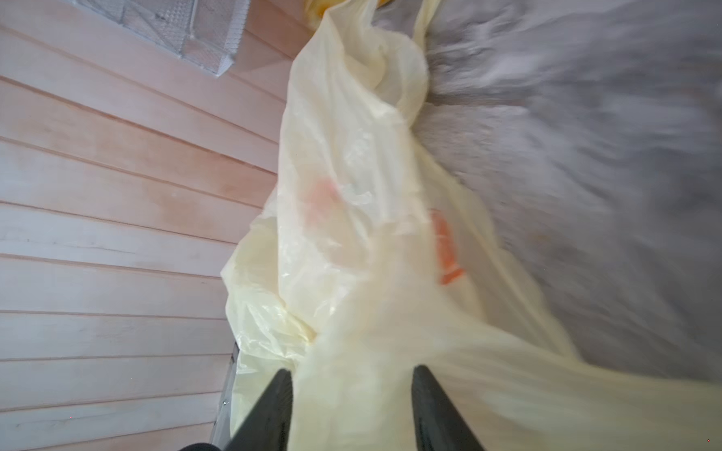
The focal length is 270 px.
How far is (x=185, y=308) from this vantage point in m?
0.468

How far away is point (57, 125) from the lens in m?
0.338

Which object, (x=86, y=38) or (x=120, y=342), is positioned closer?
(x=86, y=38)

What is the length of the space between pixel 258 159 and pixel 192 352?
1.164 feet

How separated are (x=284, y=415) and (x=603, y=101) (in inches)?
7.32

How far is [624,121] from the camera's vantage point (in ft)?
0.426

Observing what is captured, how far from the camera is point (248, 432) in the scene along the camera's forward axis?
6.5cm

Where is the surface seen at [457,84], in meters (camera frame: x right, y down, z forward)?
(0.073, -0.101, 0.212)

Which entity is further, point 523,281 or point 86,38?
point 86,38

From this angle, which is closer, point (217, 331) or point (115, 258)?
point (115, 258)

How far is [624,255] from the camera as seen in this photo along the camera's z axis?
0.121 metres

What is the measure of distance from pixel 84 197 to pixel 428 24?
485 millimetres

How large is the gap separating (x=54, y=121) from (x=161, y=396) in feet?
1.449

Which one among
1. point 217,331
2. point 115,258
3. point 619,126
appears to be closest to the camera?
point 619,126

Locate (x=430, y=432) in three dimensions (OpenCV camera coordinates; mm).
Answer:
(19, 54, 76)

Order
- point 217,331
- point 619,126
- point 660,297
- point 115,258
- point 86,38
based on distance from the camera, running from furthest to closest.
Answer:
1. point 217,331
2. point 115,258
3. point 86,38
4. point 619,126
5. point 660,297

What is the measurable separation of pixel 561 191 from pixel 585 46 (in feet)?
0.240

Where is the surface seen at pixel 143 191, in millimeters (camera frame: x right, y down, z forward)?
(-331, -48, 402)

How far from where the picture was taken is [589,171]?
13.6 cm

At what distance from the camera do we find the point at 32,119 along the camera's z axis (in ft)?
1.067

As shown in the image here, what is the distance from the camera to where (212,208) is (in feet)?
1.492

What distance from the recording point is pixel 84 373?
41.0 cm

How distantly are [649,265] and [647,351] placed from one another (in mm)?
31
